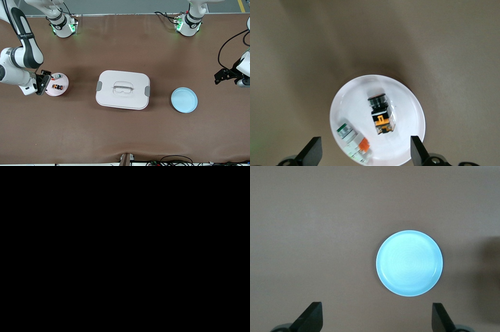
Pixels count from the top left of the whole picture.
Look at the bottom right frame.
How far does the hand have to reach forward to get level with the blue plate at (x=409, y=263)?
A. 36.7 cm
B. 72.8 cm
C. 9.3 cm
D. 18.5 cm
A
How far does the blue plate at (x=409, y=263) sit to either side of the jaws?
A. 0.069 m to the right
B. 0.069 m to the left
A
